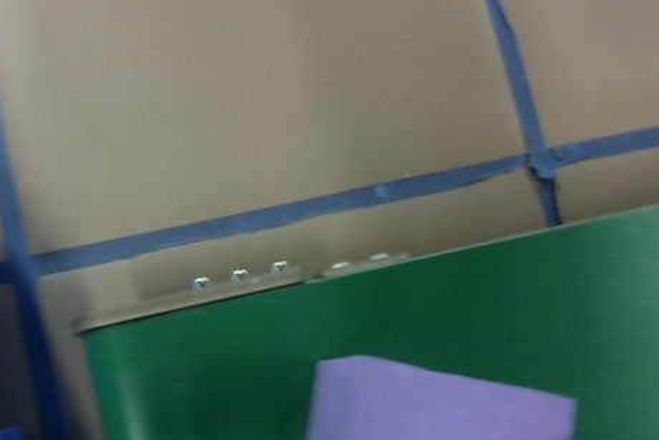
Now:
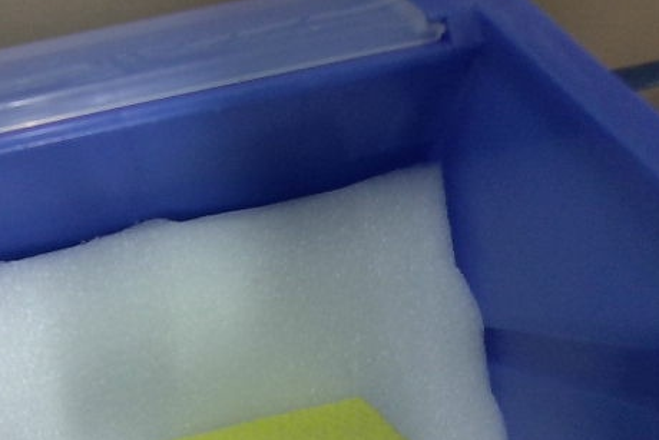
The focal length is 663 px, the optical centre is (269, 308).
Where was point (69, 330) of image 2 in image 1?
out of view
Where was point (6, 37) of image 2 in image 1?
out of view
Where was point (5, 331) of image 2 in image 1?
out of view
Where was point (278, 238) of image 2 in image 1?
out of view
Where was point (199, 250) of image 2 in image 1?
out of view
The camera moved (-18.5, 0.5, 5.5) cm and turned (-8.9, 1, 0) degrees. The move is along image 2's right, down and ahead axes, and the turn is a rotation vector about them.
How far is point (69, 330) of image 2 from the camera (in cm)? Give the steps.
In image 1: out of view, so can't triangulate
Depth by eye: about 18.7 cm
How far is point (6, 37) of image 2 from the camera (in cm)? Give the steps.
In image 1: out of view, so can't triangulate
Depth by eye: about 21.5 cm
